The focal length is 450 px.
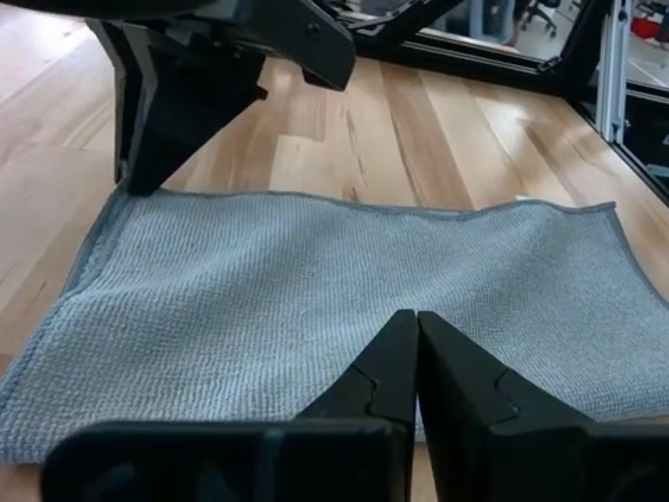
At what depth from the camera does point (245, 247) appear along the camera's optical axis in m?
0.224

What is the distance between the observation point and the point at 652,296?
0.785ft

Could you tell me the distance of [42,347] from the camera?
168 millimetres

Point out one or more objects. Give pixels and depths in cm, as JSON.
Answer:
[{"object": "grey towel", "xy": [350, 292], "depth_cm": 21.6}]

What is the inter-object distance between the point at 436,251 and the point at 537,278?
0.056 m

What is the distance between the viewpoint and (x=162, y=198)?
0.246 metres

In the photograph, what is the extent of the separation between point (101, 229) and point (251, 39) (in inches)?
4.43

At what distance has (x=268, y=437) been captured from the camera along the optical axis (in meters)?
0.034

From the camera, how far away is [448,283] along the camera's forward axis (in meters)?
0.221

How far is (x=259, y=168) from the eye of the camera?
290 millimetres

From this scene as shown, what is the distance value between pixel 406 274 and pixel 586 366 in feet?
0.314

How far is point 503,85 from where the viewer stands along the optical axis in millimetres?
503

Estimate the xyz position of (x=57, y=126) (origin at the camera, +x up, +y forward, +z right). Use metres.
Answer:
(0.075, 0.290, -0.166)

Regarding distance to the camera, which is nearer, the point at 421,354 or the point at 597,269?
the point at 421,354

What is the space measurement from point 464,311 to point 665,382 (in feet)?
0.313

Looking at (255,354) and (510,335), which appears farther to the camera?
(510,335)

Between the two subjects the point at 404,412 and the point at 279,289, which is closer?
the point at 404,412

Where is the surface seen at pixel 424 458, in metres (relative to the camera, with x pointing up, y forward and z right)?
(-0.075, 0.159, 0.032)
